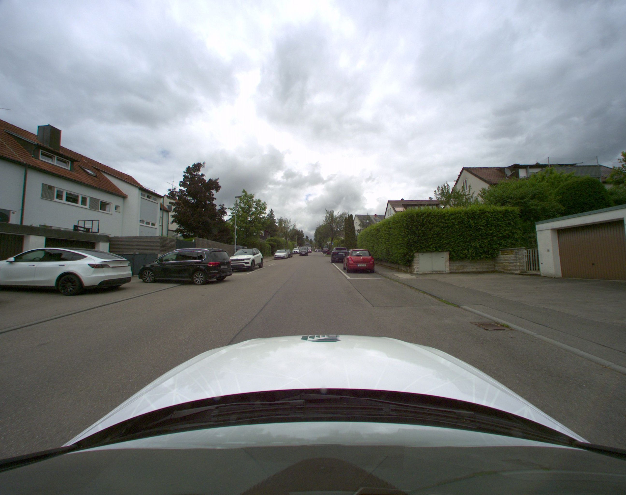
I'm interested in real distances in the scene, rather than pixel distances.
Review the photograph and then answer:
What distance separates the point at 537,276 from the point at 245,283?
1341cm

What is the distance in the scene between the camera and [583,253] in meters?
9.56

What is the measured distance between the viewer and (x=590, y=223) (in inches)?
364

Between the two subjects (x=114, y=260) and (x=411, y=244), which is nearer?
(x=114, y=260)

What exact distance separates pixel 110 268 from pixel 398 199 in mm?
52415

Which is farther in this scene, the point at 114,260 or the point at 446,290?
the point at 114,260

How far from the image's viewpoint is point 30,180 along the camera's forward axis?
49.2ft

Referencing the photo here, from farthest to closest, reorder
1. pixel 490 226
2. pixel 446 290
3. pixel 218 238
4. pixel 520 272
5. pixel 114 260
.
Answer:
pixel 218 238
pixel 490 226
pixel 520 272
pixel 114 260
pixel 446 290

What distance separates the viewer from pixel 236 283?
10.6 meters

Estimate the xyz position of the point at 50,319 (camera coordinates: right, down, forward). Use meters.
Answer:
(-6.39, 1.74, 5.61)

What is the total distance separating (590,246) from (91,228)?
30.5 m

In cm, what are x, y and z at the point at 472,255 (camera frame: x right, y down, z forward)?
(895, 55, 1354)

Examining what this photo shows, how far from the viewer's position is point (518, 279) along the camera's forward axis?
10.1m

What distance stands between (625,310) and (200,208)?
34247 mm

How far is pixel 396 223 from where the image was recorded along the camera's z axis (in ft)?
47.1

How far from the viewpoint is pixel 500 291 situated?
7889 millimetres

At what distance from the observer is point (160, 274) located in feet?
36.2

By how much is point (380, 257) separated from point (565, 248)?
33.4 feet

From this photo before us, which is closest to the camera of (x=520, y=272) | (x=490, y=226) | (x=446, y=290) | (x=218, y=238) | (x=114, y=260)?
(x=446, y=290)

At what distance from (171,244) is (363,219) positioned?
112 feet

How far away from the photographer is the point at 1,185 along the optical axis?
13652 millimetres

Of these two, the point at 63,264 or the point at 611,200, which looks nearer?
the point at 63,264

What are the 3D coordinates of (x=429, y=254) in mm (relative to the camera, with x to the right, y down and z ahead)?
(6424, 455, 13458)
